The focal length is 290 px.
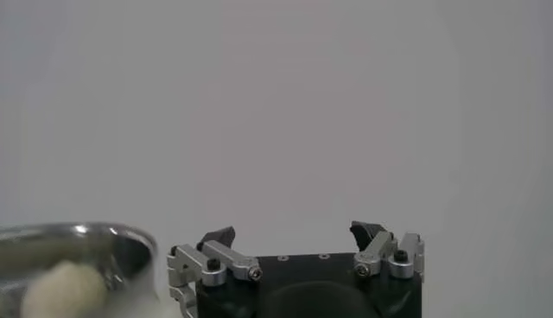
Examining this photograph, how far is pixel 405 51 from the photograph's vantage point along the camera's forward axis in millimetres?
376

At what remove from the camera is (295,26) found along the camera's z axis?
422 millimetres

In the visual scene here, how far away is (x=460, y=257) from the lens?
37.4 centimetres

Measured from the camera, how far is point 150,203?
0.528 m

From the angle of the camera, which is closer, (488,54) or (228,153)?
(488,54)

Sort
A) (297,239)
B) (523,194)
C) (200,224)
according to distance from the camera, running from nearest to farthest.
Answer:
(523,194), (297,239), (200,224)

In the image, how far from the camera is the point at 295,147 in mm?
426

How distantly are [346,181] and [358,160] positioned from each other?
35mm

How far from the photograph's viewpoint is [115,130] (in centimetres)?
53.2

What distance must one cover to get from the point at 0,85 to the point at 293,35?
1.884 feet

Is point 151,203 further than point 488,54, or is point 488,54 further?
point 151,203

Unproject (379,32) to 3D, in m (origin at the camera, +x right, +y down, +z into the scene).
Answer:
(0.137, -0.180, 0.385)

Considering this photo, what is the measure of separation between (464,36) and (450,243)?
10.52 inches

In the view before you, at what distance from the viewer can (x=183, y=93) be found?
48.3cm

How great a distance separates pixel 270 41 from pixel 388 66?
177 mm

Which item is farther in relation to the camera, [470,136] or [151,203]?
[151,203]

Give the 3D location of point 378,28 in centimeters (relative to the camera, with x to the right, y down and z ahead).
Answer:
(13.6, -18.5, 38.6)

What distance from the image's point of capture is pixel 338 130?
403mm

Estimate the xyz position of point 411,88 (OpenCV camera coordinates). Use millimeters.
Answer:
(174, -99, 371)

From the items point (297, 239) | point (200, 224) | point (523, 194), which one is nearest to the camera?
point (523, 194)

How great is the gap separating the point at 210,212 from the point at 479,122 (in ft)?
1.365

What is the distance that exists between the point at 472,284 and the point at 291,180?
0.920 feet

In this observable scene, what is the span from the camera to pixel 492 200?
356 mm
